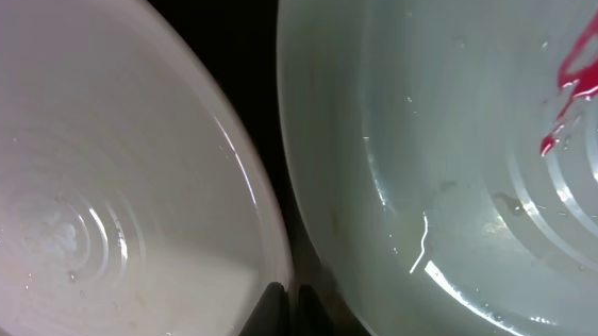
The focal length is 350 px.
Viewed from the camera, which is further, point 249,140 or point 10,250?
point 10,250

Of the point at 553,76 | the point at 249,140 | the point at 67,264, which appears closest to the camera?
the point at 553,76

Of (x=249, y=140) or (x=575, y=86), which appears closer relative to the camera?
(x=575, y=86)

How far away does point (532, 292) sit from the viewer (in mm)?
93

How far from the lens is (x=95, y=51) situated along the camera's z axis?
0.300 ft

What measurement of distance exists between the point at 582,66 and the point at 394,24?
0.125 ft

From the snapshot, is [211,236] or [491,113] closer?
[491,113]

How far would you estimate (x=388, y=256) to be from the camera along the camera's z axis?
96 millimetres

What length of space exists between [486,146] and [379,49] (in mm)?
33

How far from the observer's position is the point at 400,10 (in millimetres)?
69

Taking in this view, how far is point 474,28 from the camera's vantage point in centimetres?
6.8

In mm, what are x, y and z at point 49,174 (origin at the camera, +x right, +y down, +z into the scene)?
(-82, 2, 110)

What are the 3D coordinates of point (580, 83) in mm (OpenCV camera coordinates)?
(57, -17, 71)

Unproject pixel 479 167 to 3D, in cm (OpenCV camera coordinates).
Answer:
(4.2, 0.0, 8.2)

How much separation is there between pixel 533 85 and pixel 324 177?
5.1 cm

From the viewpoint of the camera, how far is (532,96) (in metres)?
0.074

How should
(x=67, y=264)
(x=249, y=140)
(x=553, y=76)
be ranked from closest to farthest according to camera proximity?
(x=553, y=76) → (x=249, y=140) → (x=67, y=264)

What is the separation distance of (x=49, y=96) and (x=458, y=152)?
0.114 meters

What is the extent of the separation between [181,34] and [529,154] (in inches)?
3.49

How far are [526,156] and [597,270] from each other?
0.038m

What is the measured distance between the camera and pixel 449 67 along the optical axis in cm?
7.1

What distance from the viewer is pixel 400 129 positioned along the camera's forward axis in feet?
0.269

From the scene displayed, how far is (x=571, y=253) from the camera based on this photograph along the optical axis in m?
0.087
